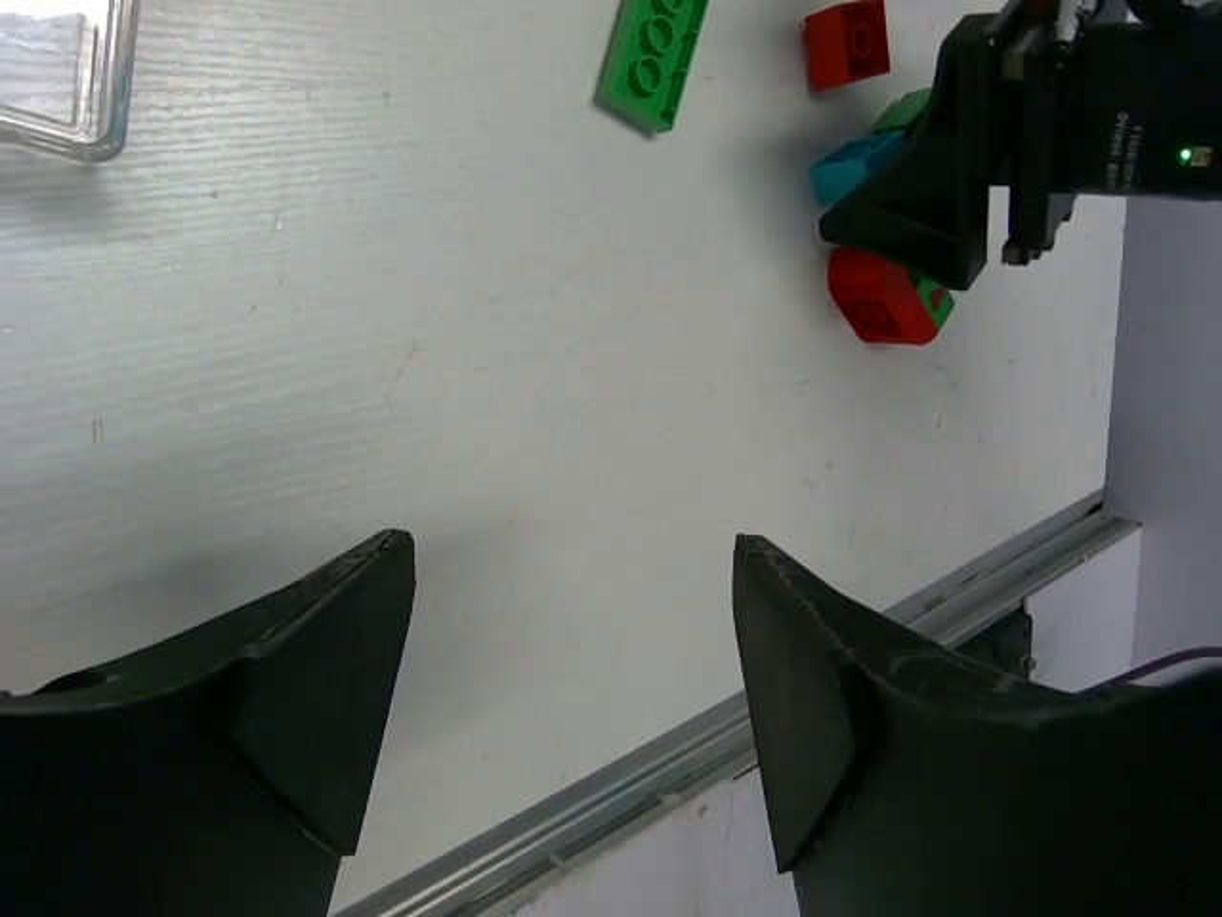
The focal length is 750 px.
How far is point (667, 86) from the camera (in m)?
0.298
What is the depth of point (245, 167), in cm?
22.7
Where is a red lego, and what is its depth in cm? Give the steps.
Location: (846, 37)
Edge pixels: (807, 48), (887, 40)
Apparent size = √((887 − 807)² + (48 − 40)²) = 80 px
True size ≈ 3.7 cm
Depth = focal length × true size / apparent size = 750 × 3.7 / 80 = 34.7 cm
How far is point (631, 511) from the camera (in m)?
0.335
